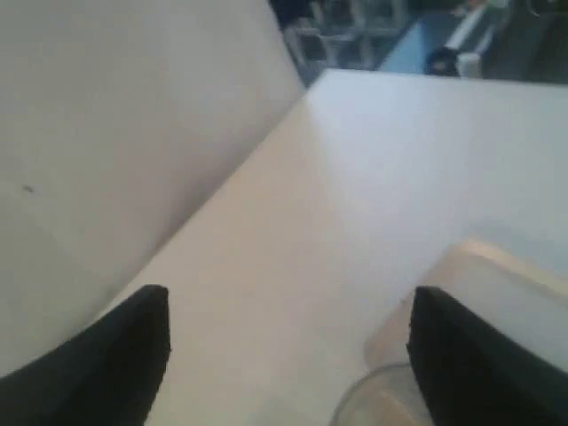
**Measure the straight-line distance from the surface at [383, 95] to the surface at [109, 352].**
26.5 in

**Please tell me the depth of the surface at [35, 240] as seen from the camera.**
18.4 in

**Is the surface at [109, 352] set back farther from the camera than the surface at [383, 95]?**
no

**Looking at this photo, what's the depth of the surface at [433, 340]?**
4.1 in

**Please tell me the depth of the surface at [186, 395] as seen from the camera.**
17.6 in

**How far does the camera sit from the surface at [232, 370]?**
17.6 in

